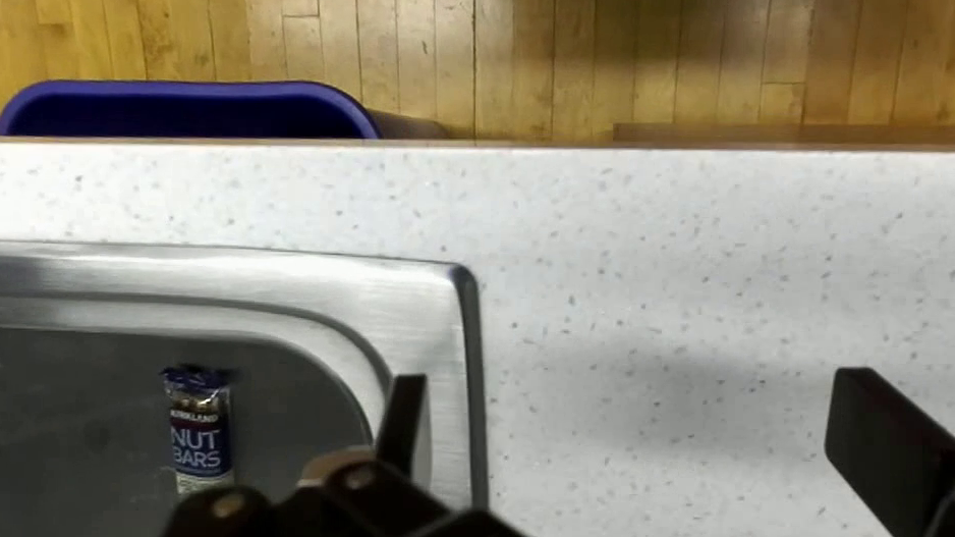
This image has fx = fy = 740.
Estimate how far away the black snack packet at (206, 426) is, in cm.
44.4
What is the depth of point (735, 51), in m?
1.022
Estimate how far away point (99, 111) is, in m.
0.696
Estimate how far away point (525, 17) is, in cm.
104.6
